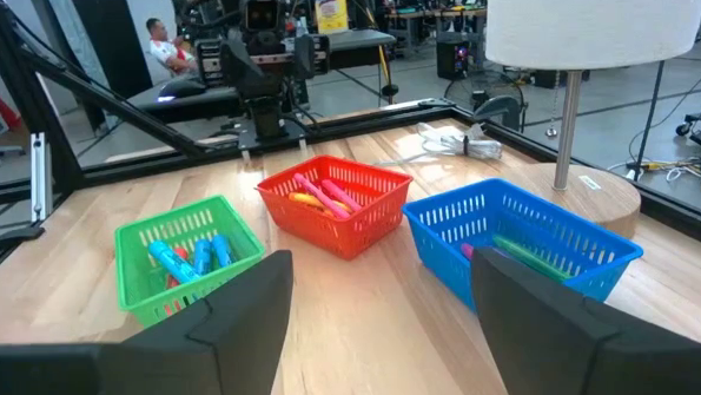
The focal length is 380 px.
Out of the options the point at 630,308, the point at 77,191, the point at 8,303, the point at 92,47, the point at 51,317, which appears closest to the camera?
the point at 630,308

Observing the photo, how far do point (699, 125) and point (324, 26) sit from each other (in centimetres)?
291.2

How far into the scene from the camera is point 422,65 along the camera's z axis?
570.9 centimetres

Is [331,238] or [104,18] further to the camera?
[104,18]

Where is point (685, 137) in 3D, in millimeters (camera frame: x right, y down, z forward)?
(2402, -431, 2733)

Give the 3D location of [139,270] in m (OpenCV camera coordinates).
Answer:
(-0.209, 0.072, 0.373)

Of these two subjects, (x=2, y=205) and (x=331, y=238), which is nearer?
(x=331, y=238)

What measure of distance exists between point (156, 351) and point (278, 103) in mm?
695

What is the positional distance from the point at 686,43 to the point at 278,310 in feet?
1.16

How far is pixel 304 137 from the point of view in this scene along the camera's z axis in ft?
2.37

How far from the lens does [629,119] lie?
10.345ft

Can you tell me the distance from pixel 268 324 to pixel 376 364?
21.9 centimetres

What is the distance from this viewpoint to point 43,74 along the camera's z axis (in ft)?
1.95

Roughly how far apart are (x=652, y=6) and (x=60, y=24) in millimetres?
4752

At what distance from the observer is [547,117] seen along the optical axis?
3.47 metres

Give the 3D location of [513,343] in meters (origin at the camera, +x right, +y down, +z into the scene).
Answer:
(0.036, 0.032, 0.083)

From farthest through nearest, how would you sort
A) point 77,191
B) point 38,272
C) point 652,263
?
point 77,191 > point 38,272 > point 652,263

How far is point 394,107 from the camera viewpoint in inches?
33.51

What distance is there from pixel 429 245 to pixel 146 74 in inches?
200.93

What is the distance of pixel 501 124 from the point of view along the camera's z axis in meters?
0.66

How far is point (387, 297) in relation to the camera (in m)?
0.33

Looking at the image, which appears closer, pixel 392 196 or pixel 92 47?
pixel 392 196

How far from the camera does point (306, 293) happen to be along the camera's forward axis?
0.35m
